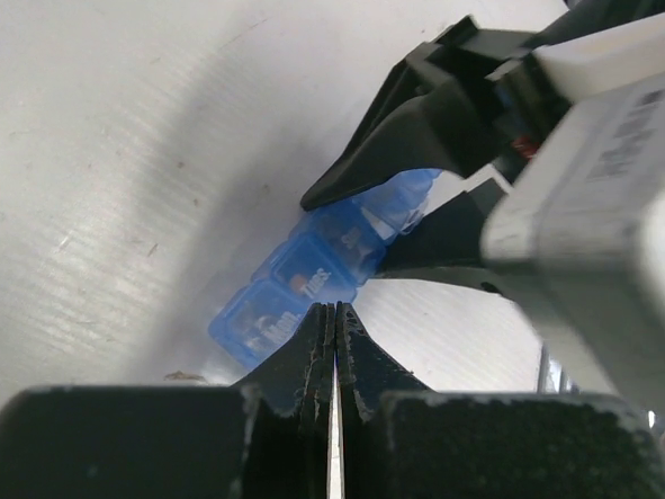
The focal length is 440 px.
### Is it the spot at 269,282 or the spot at 484,159 that's farther from the camera? Reply in plain English.
Of the pair the spot at 269,282 and the spot at 484,159, the one farther out is the spot at 269,282.

### the spot at 518,47 further from lens than the spot at 519,220
yes

### Measure the straight-line distance from the spot at 519,220 to the spot at 484,159. (in metres) Reply in plain English.
As the crow flies, the spot at 519,220 to the spot at 484,159 is 0.05 meters.

### Along the viewing direction, how far away is the spot at 359,232? (in metres) Reply in plain English.
In this image, the depth of the spot at 359,232 is roughly 0.20 meters.

### Can you tell how far the spot at 108,252 is from the camera? (in metres) Reply in plain English.
The range from the camera to the spot at 108,252 is 0.16 meters.

### From where this photo was taken, how far away is the spot at 45,187? (in metres) Reply in plain English.
The spot at 45,187 appears at a camera distance of 0.15 meters.

### How far is it from the spot at 359,232 over to the spot at 108,252? (in metres) Reply in plain English.
Between the spot at 359,232 and the spot at 108,252, the distance is 0.10 meters.

